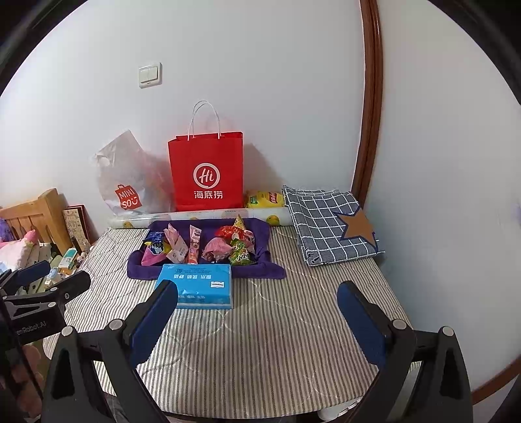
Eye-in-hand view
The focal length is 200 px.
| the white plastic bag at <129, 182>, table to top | 0.300 meters |
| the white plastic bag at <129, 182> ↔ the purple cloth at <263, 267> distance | 0.489 meters |
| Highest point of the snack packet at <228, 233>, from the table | 0.076 meters |
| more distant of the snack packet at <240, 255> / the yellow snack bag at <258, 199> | the yellow snack bag |
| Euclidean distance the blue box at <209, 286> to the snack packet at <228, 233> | 0.164 meters |
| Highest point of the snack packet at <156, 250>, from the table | 0.086 meters |
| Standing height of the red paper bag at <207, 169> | 0.273 meters |
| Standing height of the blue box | 0.062 meters |
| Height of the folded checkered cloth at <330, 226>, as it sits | 0.093 meters |
